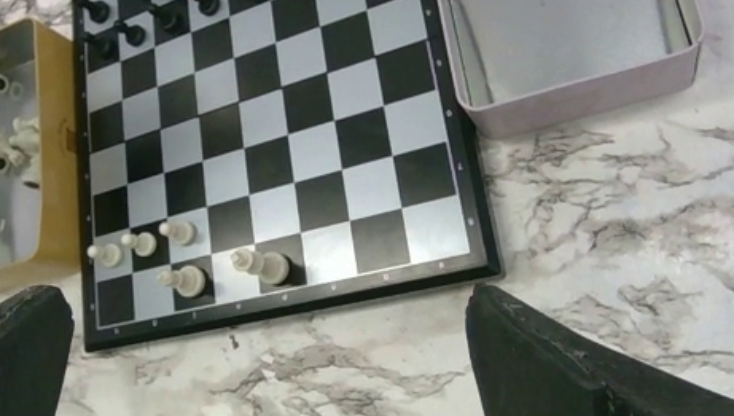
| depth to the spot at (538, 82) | 16 in |
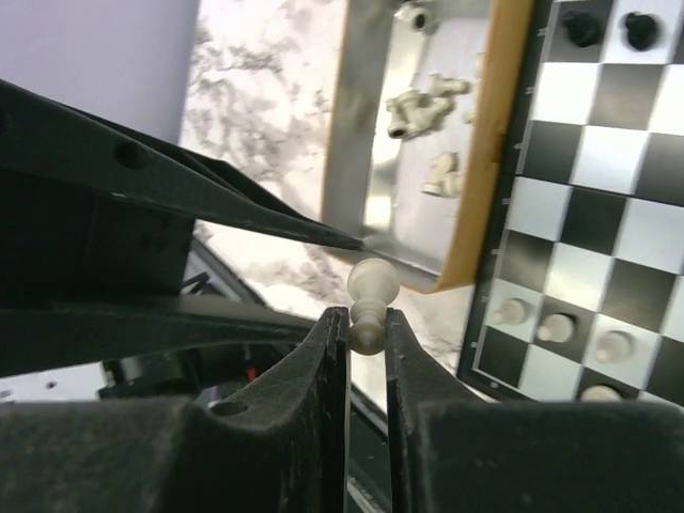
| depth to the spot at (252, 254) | 20 in |
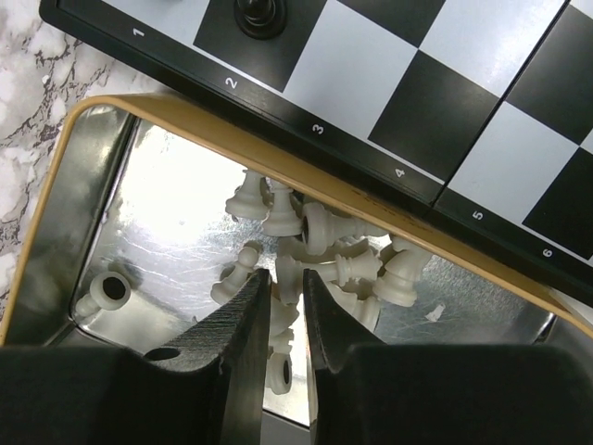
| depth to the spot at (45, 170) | 6 in |
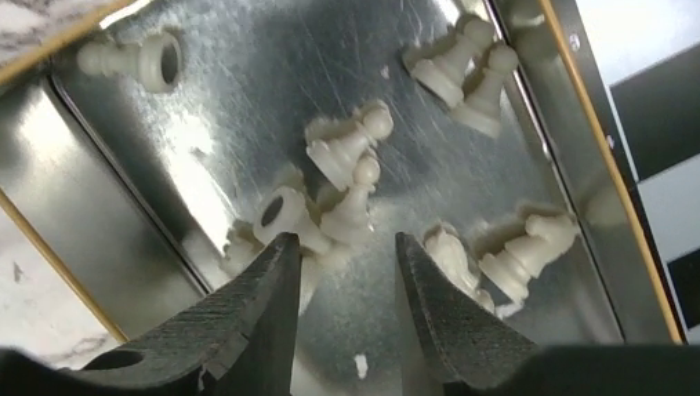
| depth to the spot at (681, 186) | 7 in |
